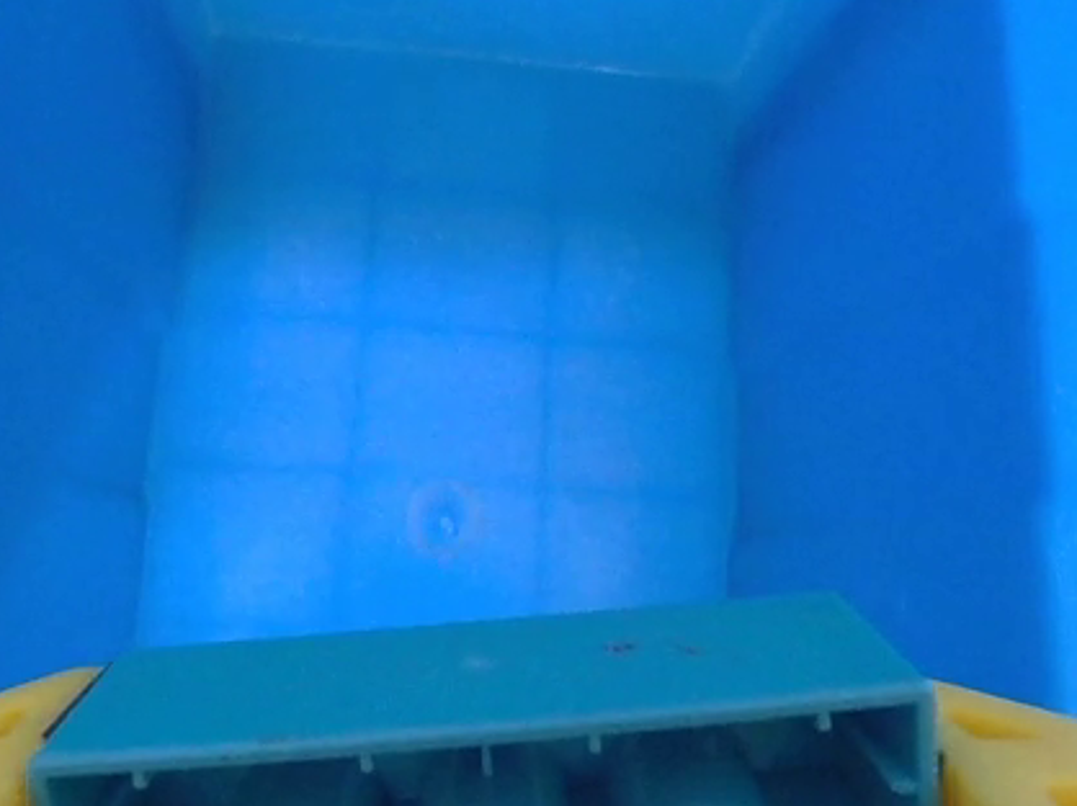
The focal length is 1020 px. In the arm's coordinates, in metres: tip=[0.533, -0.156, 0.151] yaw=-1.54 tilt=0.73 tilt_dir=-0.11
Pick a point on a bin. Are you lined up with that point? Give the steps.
Bin: pixel (45, 276)
Where the gripper would land if lowered straight down: (497, 728)
Gap right in the image: about -0.061 m
Gap up in the image: about 0.061 m
Image right, in the arm's axes = (cos(yaw), sin(yaw)) = (cos(-1.54), sin(-1.54)) = (0.031, -1.000)
Image up, in the arm's axes = (-sin(yaw), cos(yaw)) = (1.000, 0.031)
Move = gap right * image right + gap up * image up = -0.061 * (0.031, -1.000) + 0.061 * (1.000, 0.031) = (0.059, 0.063) m
New position = tip + move = (0.533, -0.156) + (0.059, 0.063) = (0.592, -0.093) m
Distance to move = sqrt(0.059^2 + 0.063^2) = 0.086 m
Lined up (within 0.02 m)? 0.086 >= 0.02, so no
